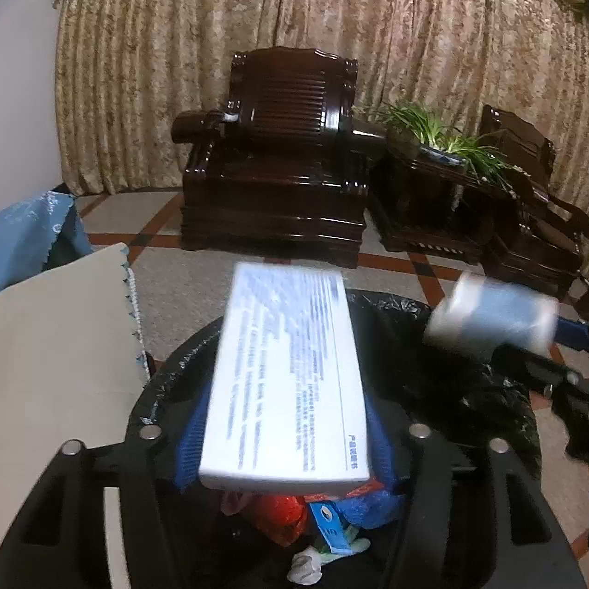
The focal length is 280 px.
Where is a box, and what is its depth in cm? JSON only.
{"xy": [285, 429], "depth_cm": 8.5}
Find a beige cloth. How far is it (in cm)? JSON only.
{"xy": [41, 341], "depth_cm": 24.5}
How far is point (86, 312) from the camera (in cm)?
28.9
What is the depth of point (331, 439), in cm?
8.3
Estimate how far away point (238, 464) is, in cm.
7.5
